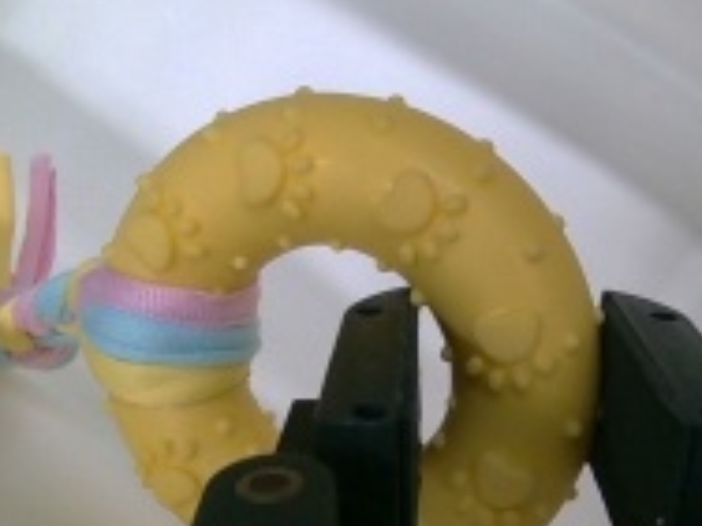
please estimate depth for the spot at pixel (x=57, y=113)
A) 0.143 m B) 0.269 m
B
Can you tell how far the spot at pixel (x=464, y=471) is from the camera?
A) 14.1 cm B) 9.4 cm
B
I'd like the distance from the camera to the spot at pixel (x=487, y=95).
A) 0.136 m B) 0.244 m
B
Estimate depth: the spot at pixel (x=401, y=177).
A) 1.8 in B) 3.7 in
B
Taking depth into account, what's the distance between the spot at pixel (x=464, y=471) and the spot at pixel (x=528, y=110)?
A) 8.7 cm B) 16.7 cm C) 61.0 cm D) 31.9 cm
B
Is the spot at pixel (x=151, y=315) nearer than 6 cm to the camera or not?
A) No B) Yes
A
